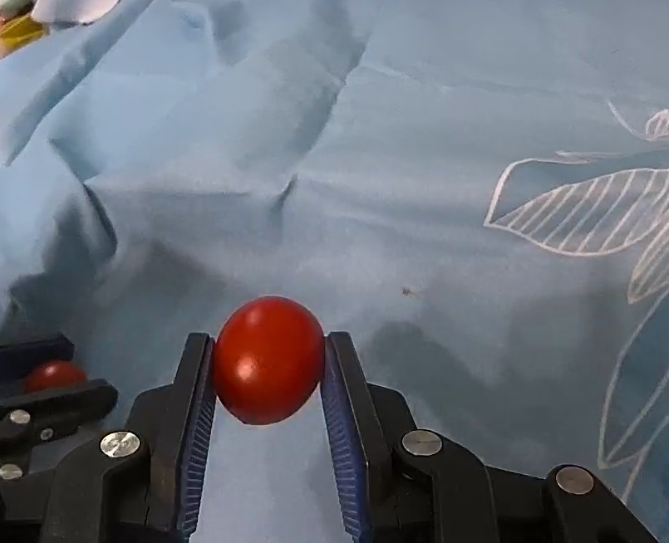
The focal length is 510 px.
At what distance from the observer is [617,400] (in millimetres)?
158

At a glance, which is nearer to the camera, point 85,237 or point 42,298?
point 42,298

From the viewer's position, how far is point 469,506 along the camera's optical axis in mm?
68

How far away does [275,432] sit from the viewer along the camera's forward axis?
18.0 cm

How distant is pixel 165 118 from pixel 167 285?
10.2cm

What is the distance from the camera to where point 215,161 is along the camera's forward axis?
22.0cm

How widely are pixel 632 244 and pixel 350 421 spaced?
0.469ft

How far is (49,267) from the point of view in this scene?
209 millimetres

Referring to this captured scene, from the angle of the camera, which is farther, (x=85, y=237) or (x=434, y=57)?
(x=434, y=57)

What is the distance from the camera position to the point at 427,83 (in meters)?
0.267

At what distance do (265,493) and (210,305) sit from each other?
0.086 meters

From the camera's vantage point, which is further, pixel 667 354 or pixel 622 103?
pixel 622 103

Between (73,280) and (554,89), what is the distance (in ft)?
0.885

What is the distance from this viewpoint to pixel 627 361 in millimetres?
162

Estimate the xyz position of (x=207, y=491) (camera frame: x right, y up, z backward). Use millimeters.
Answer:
(-43, -80, -168)

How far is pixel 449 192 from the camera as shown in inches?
7.66

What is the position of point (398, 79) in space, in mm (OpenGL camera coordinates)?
(38, 106, -271)

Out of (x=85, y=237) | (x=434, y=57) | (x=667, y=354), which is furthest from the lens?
(x=434, y=57)

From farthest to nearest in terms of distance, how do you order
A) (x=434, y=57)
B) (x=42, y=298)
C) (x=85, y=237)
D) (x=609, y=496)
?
(x=434, y=57), (x=85, y=237), (x=42, y=298), (x=609, y=496)

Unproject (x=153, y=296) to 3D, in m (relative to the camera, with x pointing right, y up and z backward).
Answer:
(-0.082, -0.013, -0.223)

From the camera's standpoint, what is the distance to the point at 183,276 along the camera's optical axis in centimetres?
22.5

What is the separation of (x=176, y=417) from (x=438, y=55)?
26.9 cm

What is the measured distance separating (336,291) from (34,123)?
0.910 ft
